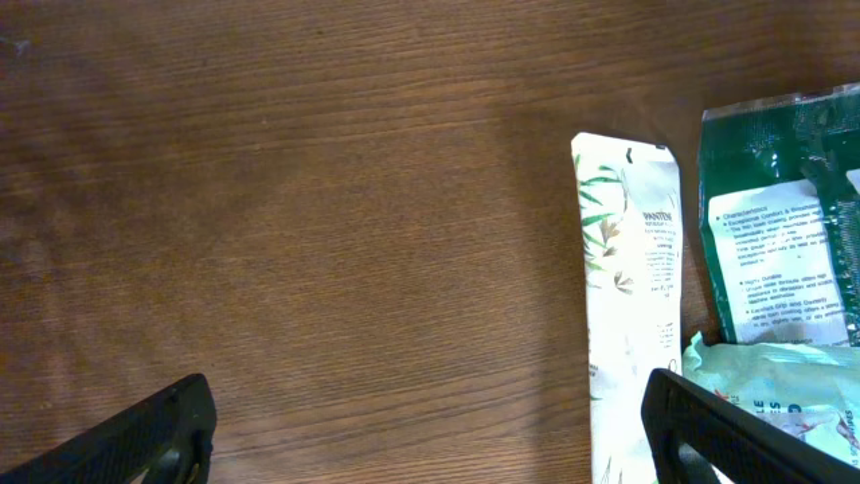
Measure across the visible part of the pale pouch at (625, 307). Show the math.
Physical size: about 4.3 cm
Endpoints: (587, 310), (678, 304)
Size in the image = sqrt((678 - 587)^2 + (310 - 304)^2) = 91 px
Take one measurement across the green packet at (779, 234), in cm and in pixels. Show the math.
Physical size: about 12.8 cm
Endpoints: (779, 97), (779, 342)
Size in the image = 342 - 97 = 245 px
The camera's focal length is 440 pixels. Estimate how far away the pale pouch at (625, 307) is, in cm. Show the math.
Depth = focal length * physical size / size in the image = 440 * 4.3 / 91 = 20.8 cm
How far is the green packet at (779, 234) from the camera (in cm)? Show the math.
Depth = focal length * physical size / size in the image = 440 * 12.8 / 245 = 23.0 cm
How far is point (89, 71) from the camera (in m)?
0.247
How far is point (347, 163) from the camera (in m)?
0.241
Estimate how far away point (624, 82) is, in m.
0.240
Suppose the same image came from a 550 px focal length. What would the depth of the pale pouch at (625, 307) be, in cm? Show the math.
Depth = focal length * physical size / size in the image = 550 * 4.3 / 91 = 26.0 cm
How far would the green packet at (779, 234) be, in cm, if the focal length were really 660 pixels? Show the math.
Depth = focal length * physical size / size in the image = 660 * 12.8 / 245 = 34.5 cm
